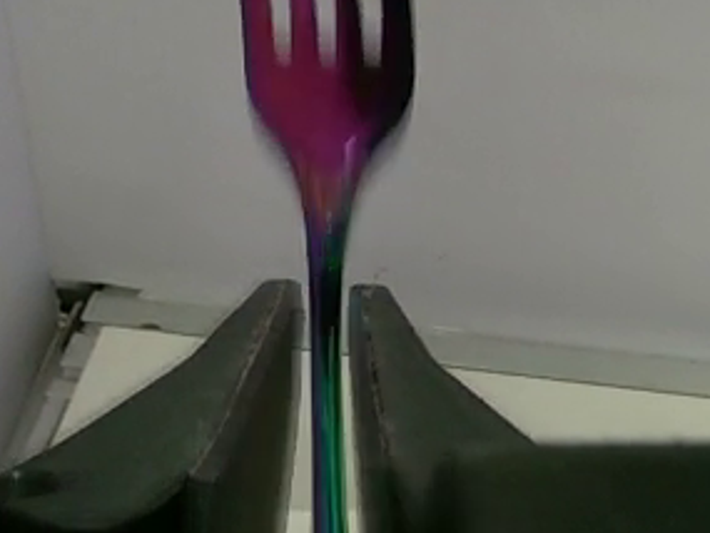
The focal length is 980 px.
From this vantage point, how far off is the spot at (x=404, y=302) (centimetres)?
The distance between the lens and the spot at (x=404, y=302) is 47.8 centimetres.
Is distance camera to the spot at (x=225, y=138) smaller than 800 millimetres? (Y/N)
Y
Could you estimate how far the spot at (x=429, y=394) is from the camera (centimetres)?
Relative to the camera, the spot at (x=429, y=394) sits at a depth of 10.0 centimetres.
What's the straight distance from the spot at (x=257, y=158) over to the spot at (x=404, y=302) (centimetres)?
The segment joining the spot at (x=257, y=158) and the spot at (x=404, y=302) has a length of 10.5 centimetres.
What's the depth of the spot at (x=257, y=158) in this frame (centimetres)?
The spot at (x=257, y=158) sits 43.2 centimetres from the camera.
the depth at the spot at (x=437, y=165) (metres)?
The range from the camera to the spot at (x=437, y=165) is 0.423 metres.
